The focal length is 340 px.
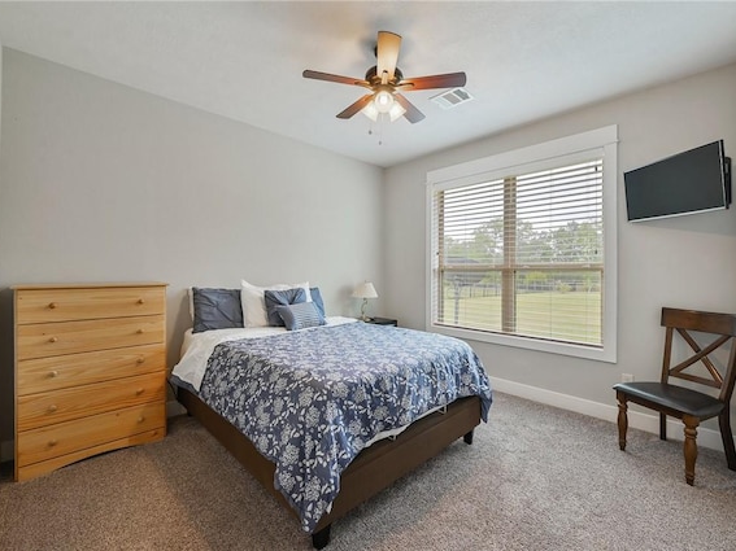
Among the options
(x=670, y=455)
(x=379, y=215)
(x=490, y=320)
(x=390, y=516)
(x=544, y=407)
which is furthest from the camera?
(x=379, y=215)

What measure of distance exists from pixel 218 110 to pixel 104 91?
84 cm

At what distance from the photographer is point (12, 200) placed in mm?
2377

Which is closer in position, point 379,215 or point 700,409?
point 700,409

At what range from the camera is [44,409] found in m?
2.18

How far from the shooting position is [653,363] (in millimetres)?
2671

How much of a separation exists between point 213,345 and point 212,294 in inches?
26.4

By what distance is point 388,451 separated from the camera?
186 centimetres

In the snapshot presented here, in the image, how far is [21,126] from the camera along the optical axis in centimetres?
242

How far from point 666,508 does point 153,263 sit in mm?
3848

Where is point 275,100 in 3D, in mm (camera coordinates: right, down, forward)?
(-796, -1521, 3002)

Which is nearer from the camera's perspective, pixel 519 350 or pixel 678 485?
pixel 678 485

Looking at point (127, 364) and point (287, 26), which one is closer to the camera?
point (287, 26)

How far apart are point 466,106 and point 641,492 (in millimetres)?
3048

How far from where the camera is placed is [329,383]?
170cm

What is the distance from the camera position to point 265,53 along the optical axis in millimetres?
2349

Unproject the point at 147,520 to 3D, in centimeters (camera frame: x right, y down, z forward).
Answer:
(-113, 126, 178)

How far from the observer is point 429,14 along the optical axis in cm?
197

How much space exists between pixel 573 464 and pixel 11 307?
3901 mm

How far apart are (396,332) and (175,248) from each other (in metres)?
2.07

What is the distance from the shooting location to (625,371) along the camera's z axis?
111 inches

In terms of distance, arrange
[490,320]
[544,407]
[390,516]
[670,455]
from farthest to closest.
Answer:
[490,320] → [544,407] → [670,455] → [390,516]

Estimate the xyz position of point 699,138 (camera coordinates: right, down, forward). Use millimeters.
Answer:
(2416, -1002, 2449)
